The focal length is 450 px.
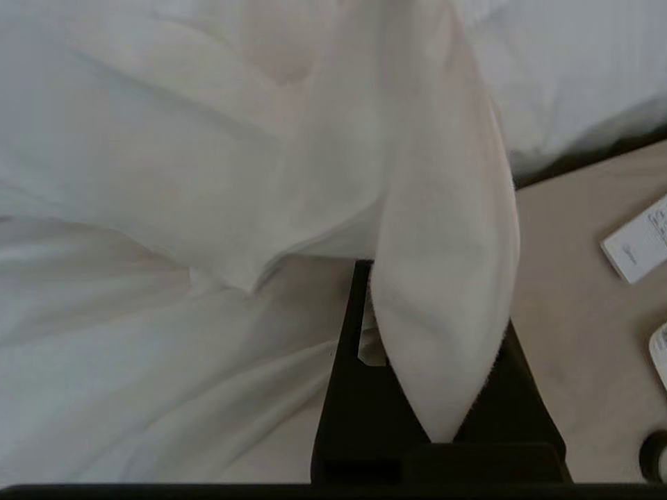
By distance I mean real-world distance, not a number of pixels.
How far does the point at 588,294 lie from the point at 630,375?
9.1cm

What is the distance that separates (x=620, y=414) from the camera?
41.5 cm

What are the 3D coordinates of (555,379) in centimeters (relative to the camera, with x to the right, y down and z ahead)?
(21.6, 12.6, 41.8)

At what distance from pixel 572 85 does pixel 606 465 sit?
370 mm

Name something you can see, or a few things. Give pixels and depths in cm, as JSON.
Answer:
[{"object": "bedside ledge", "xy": [578, 312], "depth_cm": 43.0}]

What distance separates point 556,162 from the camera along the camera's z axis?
46.0 cm

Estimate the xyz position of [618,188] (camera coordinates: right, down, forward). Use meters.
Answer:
(0.310, -0.067, 0.462)

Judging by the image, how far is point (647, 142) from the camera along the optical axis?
0.521 meters

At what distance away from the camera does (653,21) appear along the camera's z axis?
1.371 ft

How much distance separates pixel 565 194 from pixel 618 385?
201 millimetres

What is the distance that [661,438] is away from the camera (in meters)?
0.405

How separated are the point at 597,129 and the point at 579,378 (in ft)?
0.845

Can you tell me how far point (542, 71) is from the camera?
0.404m

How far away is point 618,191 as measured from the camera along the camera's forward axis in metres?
0.461

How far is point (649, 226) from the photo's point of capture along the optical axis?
17.63 inches
